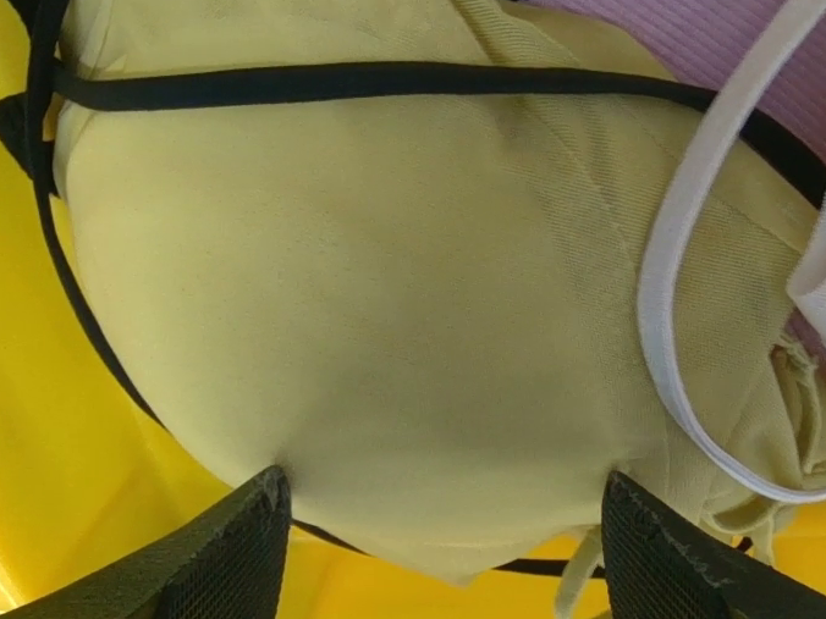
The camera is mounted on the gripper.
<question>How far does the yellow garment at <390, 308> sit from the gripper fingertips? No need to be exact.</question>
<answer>4 centimeters</answer>
